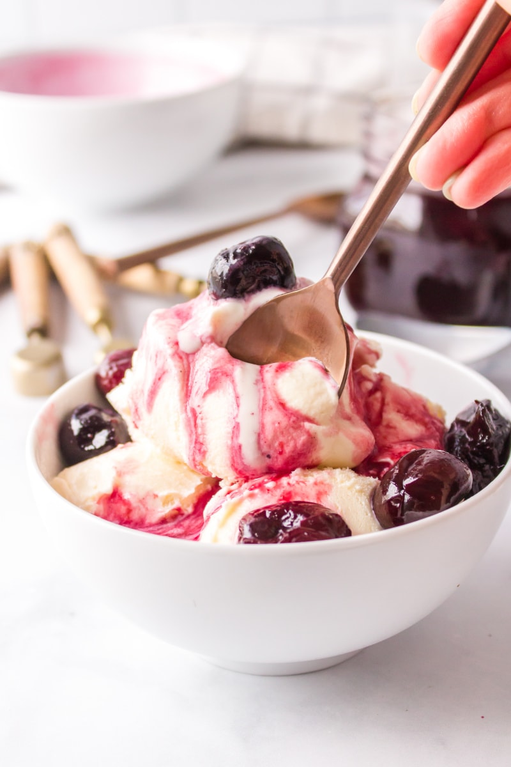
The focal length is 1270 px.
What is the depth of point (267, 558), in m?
0.268
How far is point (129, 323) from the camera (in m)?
0.470
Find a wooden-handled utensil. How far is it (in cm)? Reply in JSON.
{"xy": [34, 319], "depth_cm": 45.0}
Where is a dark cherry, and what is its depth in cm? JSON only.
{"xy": [292, 524], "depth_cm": 27.9}
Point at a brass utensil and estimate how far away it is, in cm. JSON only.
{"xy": [152, 254], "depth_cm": 49.5}
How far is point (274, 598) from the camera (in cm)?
27.2
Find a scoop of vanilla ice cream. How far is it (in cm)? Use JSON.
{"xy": [235, 399], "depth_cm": 30.4}
